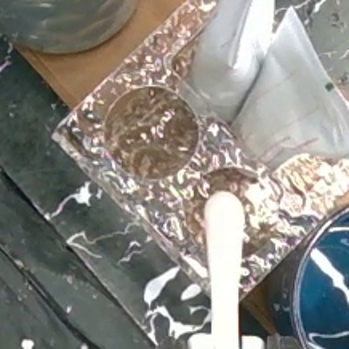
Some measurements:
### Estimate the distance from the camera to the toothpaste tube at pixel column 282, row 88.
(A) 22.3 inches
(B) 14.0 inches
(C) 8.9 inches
C

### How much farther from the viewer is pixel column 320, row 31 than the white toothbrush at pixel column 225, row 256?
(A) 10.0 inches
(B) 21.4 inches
A

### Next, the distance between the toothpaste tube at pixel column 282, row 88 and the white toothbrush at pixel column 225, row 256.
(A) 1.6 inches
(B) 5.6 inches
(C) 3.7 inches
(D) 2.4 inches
C

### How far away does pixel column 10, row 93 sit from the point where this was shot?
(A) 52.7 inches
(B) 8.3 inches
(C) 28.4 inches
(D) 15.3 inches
D

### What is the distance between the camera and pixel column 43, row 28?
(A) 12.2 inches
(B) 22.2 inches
A

